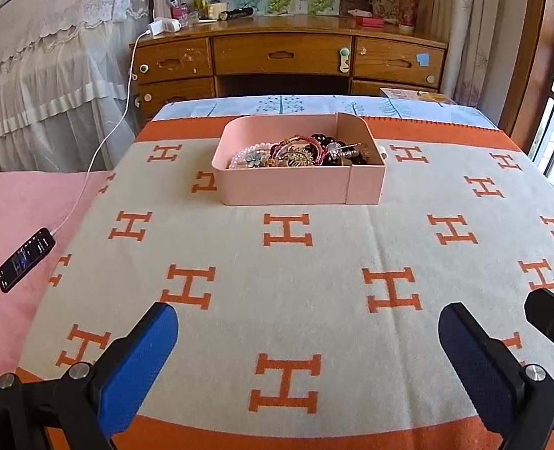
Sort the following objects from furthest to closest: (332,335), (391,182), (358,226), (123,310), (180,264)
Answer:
1. (391,182)
2. (358,226)
3. (180,264)
4. (123,310)
5. (332,335)

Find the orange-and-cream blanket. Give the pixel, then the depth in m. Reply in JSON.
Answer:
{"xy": [307, 279], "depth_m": 0.256}

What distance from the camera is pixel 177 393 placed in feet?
0.621

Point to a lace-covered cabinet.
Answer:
[51,68]

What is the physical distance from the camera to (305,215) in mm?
312

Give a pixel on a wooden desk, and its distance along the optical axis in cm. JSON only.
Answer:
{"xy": [287, 53], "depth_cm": 94.7}

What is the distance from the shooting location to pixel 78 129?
3.611 ft

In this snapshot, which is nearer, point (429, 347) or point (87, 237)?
point (429, 347)

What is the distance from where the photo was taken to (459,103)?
0.940m

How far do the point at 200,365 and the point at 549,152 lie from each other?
114.5 centimetres

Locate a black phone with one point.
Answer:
(25, 260)

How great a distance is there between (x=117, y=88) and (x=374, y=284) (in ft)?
4.165

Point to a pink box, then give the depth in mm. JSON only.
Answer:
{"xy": [287, 186], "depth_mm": 310}

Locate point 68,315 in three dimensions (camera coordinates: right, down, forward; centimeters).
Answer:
(-19.9, 8.5, 23.4)

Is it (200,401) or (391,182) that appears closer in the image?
(200,401)

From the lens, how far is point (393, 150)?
39.8cm

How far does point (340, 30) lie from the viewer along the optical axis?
866 millimetres

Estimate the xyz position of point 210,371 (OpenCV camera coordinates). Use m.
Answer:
(-0.050, 0.105, 0.202)

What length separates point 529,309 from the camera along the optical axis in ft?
0.359

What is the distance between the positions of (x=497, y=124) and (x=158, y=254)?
1.060 metres

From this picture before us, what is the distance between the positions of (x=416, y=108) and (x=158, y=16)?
1.208 metres

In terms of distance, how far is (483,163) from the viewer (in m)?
0.376
